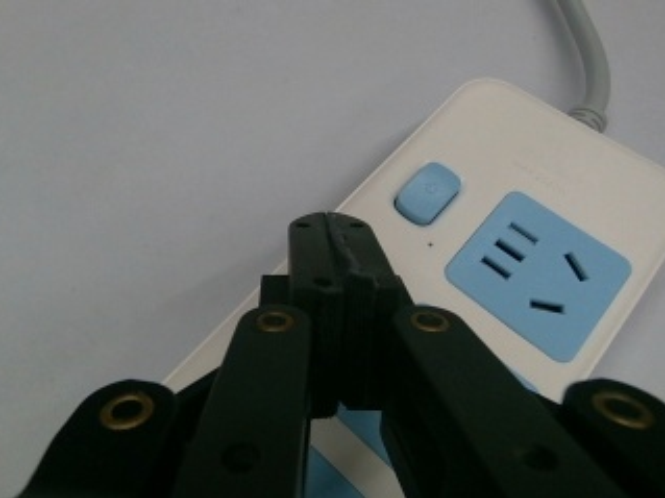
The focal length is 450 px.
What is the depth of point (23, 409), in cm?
13.3
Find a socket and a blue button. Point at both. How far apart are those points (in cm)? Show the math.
Socket: pixel (540, 274), depth ≈ 11.0 cm
Blue button: pixel (428, 192), depth ≈ 11.9 cm
Gap across the image ≈ 3.3 cm
Depth gap = 11.9 - 11.0 = 0.9 cm
Total distance = √(gap across the image² + depth gap²) = √(3.3² + 0.9²) = 3.4 cm
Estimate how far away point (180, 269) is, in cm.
14.9
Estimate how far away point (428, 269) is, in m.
0.11
